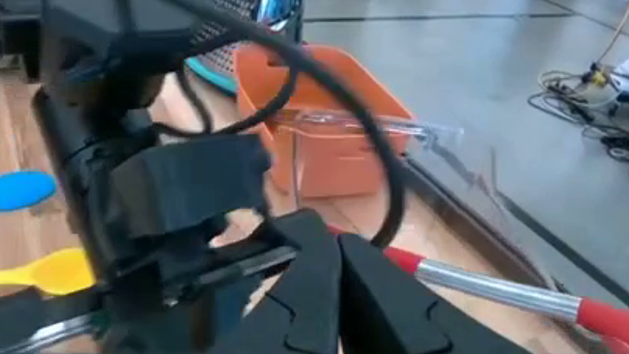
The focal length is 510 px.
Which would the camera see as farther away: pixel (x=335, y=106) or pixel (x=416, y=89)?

Pixel (x=416, y=89), I'd say.

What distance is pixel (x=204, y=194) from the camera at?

It's 0.196 m away.

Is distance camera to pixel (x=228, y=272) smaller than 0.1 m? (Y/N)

N

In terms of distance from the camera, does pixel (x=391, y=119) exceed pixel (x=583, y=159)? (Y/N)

N

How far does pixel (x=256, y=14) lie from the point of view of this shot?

Estimated at 0.591 m.

